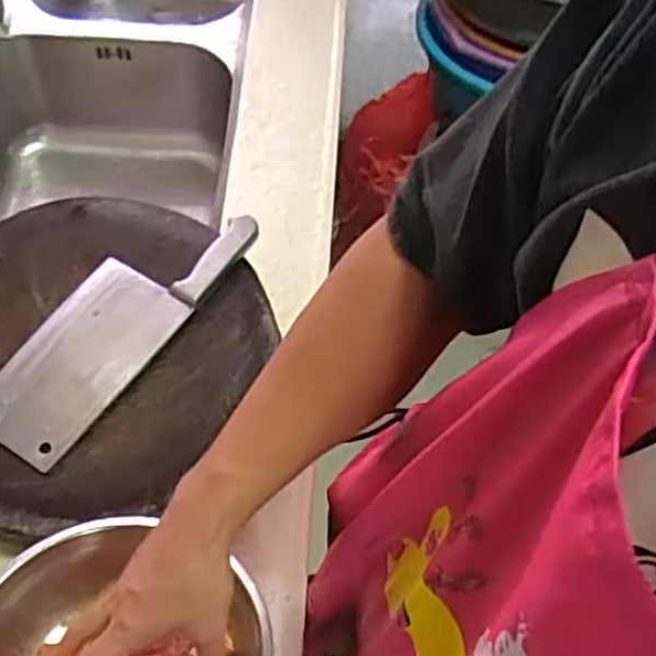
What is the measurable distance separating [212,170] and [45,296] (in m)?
0.469

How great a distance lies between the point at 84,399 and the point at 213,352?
0.125 metres

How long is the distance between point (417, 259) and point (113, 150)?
845 millimetres

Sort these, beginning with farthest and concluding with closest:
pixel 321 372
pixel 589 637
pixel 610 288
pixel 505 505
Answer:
pixel 321 372, pixel 505 505, pixel 610 288, pixel 589 637

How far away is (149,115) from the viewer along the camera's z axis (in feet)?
3.752

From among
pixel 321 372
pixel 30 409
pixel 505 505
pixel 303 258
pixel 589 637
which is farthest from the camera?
pixel 303 258

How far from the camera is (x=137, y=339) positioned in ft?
2.327

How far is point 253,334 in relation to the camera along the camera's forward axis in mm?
720

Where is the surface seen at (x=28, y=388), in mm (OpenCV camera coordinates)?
(-270, 55, 665)

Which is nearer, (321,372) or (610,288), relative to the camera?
(610,288)

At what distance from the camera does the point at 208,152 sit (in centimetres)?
114.9

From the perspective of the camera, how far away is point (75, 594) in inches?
23.20

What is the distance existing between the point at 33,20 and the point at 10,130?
0.161m

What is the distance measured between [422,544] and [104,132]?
94.3 centimetres

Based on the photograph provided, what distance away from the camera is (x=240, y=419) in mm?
469

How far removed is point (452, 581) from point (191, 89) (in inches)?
35.47

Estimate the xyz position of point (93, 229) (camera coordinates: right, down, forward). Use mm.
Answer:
(-237, -95, 769)

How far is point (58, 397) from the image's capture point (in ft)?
2.186

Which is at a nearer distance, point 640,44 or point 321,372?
point 640,44

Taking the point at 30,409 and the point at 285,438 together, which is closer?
the point at 285,438

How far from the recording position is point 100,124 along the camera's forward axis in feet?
3.807

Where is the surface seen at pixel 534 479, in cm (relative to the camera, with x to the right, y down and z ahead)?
(7.9, 6.0, 30.1)

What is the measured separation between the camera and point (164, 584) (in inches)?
18.05
